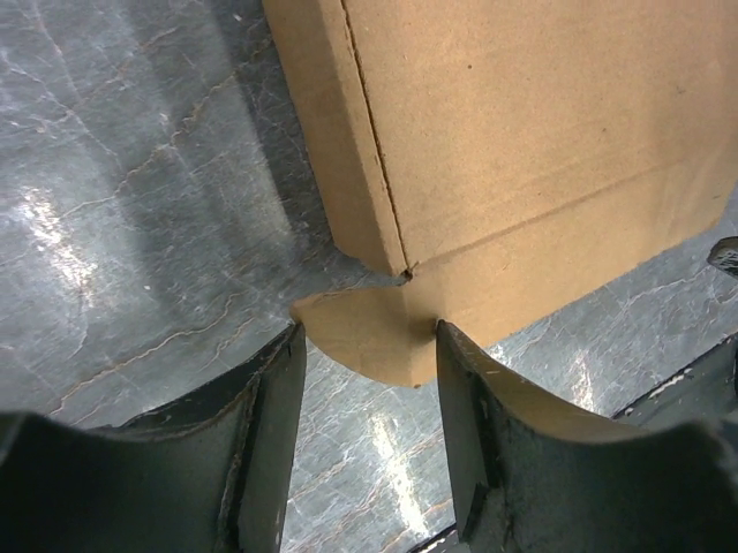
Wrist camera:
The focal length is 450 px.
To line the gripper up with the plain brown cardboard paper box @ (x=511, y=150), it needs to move 4.3 cm to the right.
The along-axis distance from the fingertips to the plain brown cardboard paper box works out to 3.5 cm.
